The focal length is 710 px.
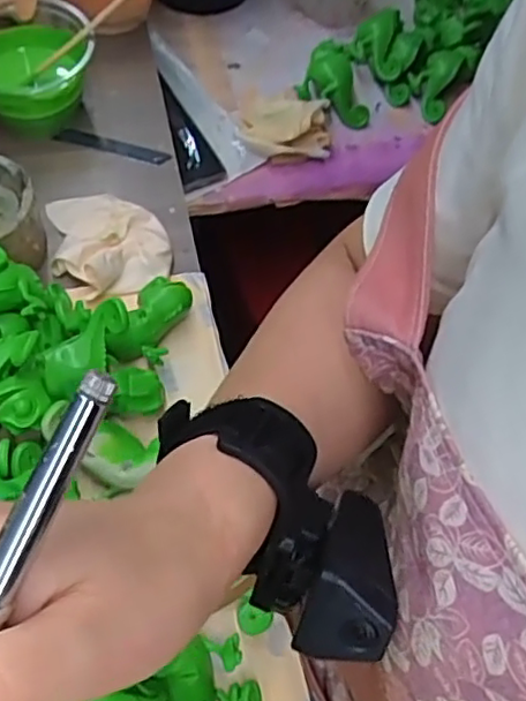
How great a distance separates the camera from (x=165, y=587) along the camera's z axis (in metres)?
0.183

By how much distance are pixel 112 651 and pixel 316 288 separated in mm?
211

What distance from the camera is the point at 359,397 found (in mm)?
297

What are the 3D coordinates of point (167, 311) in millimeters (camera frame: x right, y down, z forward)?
(-68, -27, 512)

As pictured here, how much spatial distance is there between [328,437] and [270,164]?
1.524 feet

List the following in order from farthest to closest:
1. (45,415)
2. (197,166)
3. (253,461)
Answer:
(197,166) > (45,415) > (253,461)

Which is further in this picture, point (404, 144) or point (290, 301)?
point (404, 144)

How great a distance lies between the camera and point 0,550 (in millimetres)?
153

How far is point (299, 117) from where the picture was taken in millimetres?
724

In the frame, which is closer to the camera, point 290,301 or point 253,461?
point 253,461

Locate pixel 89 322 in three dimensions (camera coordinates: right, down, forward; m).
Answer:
(-0.109, -0.017, 0.446)

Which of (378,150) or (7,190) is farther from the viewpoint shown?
(378,150)

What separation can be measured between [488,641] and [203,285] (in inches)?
15.45

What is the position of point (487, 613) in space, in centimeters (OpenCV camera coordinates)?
(6.6, 7.7, 20.9)

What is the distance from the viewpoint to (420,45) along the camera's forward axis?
76.5cm

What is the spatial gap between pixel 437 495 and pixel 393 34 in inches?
26.35

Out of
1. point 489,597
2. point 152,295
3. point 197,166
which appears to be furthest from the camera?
point 197,166

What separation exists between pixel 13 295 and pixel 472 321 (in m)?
0.337

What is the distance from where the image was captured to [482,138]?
0.247 meters

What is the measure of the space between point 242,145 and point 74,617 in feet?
1.966

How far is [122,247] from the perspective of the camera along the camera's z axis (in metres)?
0.557

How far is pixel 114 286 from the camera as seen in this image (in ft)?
1.798

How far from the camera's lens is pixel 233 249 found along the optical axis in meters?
0.694
